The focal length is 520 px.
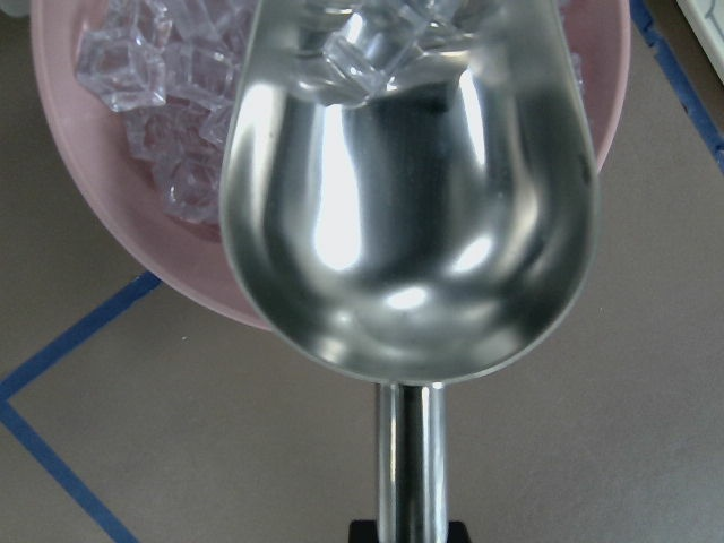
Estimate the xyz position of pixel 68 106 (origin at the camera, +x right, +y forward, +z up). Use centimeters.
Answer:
(-9.7, 17.2, 5.4)

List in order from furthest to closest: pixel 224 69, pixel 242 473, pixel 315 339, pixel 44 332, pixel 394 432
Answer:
1. pixel 242 473
2. pixel 44 332
3. pixel 224 69
4. pixel 315 339
5. pixel 394 432

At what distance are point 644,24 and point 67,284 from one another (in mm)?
333

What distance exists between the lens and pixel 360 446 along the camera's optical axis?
29.6 centimetres

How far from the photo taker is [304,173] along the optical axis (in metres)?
0.144

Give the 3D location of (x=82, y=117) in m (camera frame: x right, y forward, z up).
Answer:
(-0.096, 0.178, 0.052)

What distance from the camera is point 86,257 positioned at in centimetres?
26.8

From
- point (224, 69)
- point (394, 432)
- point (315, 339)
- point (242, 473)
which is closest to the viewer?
point (394, 432)

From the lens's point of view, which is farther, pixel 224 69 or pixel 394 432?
pixel 224 69

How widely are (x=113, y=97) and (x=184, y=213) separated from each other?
4.8 centimetres

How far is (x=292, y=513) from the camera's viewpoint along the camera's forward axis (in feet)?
0.981

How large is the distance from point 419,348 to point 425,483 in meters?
0.034

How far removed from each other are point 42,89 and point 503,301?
156 mm

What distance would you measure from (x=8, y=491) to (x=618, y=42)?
0.359 metres

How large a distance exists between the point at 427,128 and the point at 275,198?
49 millimetres

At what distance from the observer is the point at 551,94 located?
158mm

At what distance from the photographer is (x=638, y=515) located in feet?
1.052

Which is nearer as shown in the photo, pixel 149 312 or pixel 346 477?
pixel 149 312

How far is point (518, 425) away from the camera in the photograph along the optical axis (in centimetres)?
30.4

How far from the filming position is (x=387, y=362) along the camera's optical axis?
126mm

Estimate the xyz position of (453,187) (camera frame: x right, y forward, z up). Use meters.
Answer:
(0.025, 0.147, 0.023)

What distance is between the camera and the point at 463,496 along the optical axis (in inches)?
12.09

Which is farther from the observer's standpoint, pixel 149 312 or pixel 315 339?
pixel 149 312
